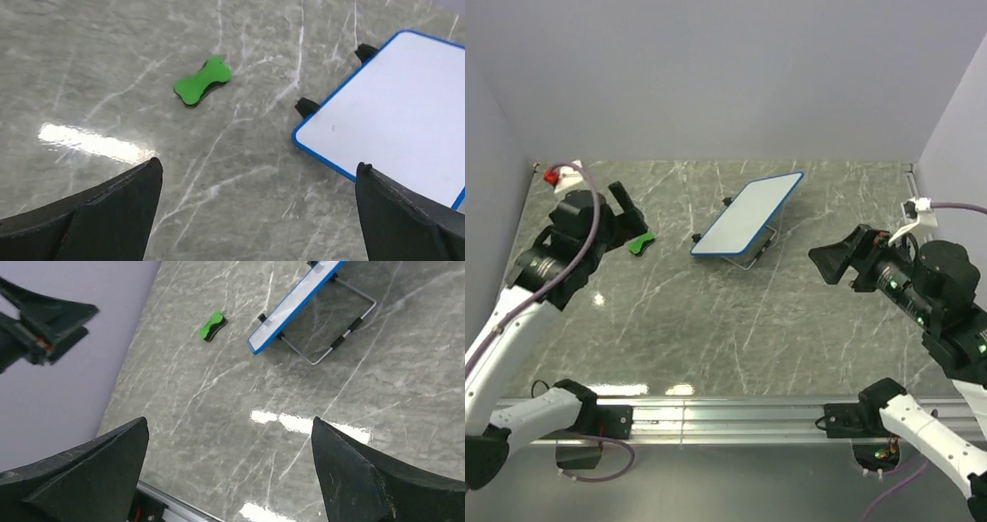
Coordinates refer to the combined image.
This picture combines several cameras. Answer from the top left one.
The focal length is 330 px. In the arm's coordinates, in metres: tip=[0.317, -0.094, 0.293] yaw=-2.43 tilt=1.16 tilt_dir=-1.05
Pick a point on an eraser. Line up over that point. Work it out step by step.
Eraser: at (203, 81)
Going straight down, the gripper lands at: (175, 194)
Offset right in the image ≈ 0.019 m
Offset up in the image ≈ 0.140 m
Image right, in the arm's axes = (cos(yaw), sin(yaw)) = (cos(-2.43), sin(-2.43)) = (-0.757, -0.653)
Image up, in the arm's axes = (-sin(yaw), cos(yaw)) = (0.653, -0.757)
Move = offset right × image right + offset up × image up = 0.019 × (-0.757, -0.653) + 0.140 × (0.653, -0.757) = (0.077, -0.118) m
Goal = tip + move = (0.317, -0.094) + (0.077, -0.118) = (0.394, -0.212) m
Length of the move = √(0.077² + (-0.118)²) = 0.141 m
Lined up before moving (within 0.02 m)? 0.141 ≥ 0.02, so no
